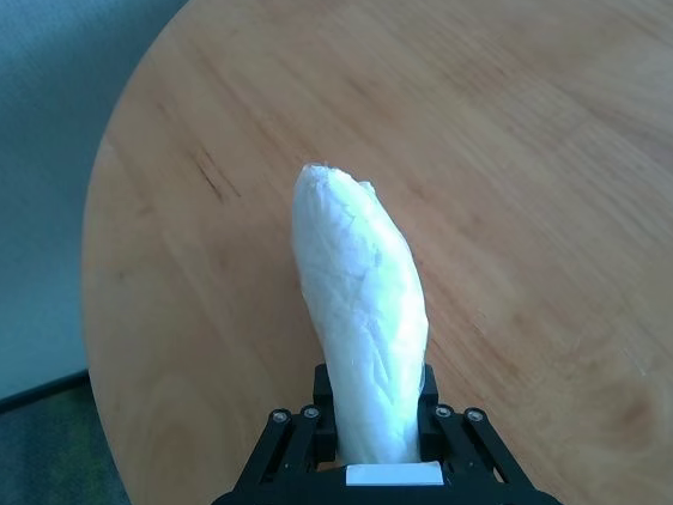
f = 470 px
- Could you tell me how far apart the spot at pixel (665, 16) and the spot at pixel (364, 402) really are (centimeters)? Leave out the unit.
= 31.3
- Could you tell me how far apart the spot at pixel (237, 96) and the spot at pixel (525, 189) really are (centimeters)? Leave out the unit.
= 17.3
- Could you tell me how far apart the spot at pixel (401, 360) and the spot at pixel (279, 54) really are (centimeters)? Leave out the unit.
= 22.5
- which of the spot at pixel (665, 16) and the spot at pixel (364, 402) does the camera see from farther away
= spot at pixel (665, 16)
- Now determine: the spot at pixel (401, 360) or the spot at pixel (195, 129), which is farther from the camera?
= spot at pixel (195, 129)
